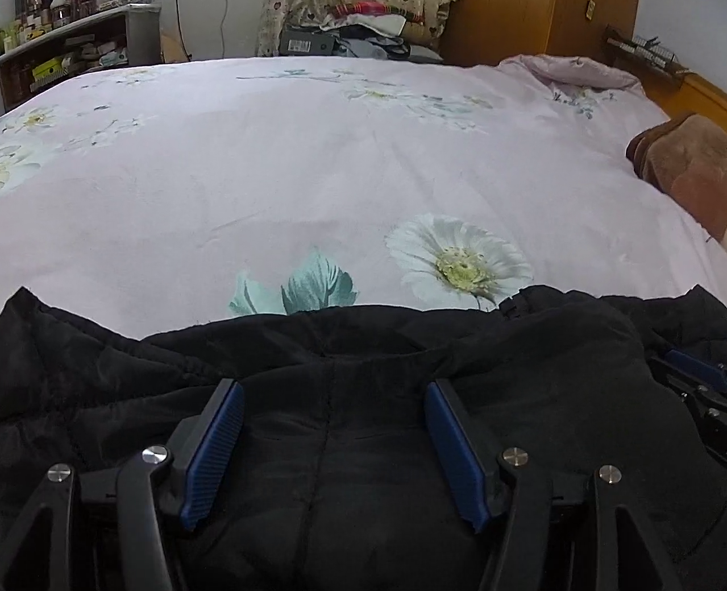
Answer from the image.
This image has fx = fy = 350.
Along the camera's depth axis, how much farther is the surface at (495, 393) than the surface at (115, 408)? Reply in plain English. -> By about 2.8 cm.
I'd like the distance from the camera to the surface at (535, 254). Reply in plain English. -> Depth: 25.9 cm.
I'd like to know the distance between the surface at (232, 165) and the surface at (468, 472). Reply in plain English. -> I'd say 29.1 cm.
